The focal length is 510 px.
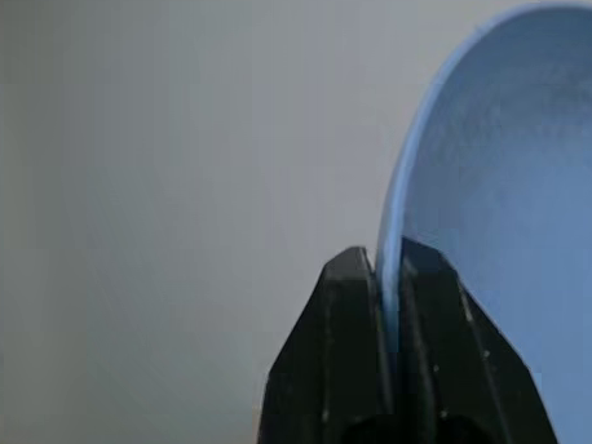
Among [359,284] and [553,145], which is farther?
[553,145]

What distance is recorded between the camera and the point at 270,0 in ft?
2.619

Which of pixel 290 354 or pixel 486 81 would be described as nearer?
pixel 290 354

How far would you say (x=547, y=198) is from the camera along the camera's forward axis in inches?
5.57

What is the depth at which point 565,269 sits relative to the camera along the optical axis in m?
0.139

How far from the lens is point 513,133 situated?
137 mm

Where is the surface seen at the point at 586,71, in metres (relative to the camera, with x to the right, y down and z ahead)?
(0.089, -0.046, 0.150)

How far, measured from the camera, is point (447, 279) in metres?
0.073

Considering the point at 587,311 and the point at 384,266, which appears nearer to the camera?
the point at 384,266

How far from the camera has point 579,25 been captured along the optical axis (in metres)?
0.139

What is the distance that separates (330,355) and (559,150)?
0.117 metres

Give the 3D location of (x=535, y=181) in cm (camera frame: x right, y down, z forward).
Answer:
(6.8, -1.2, 14.0)

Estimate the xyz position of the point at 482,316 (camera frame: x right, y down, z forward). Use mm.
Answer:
(26, 13, 69)

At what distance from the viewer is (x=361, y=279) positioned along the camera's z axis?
0.074 m

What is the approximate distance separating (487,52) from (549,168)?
0.045m

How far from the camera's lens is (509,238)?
0.131m

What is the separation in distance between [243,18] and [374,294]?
82.2 cm

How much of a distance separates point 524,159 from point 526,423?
0.320ft

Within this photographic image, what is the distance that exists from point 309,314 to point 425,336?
1.6cm

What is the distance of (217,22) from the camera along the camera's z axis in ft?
2.742
